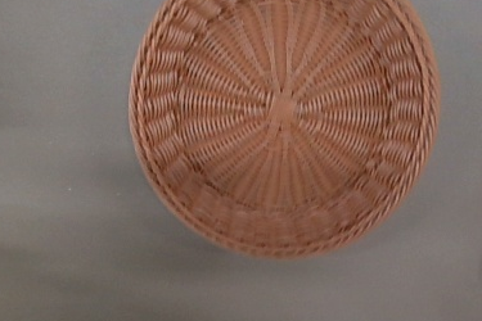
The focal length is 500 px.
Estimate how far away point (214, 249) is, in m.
0.576
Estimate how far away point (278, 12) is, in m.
0.481
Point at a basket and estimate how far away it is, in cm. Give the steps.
Position in the image: (285, 85)
Endpoints: (130, 99), (438, 99)
Size in pixels = 438 - 130 = 308 px
Actual size ~ 29.0 cm
Distance = focal length * actual size / size in pixels = 500 * 29.0 / 308 = 47.1 cm
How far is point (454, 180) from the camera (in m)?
0.555
